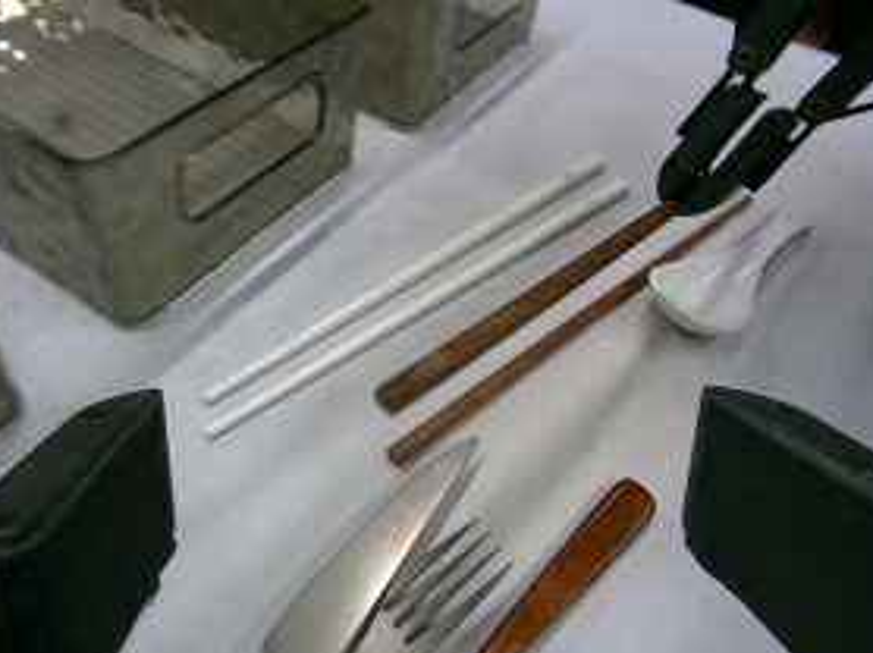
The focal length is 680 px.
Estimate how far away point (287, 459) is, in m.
0.236
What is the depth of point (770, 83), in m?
0.430
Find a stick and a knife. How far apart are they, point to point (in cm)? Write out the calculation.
Stick: pixel (507, 375), depth: about 26.6 cm
Knife: pixel (325, 623), depth: about 19.4 cm
Difference across the image: about 9.7 cm
Depth difference = 26.6 - 19.4 = 7.2 cm
Total distance = sqrt(difference across the image^2 + depth difference^2) = sqrt(9.7^2 + 7.2^2) = 12.1 cm
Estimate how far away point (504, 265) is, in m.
0.303
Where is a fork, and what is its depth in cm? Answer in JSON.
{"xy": [416, 620], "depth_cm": 20.2}
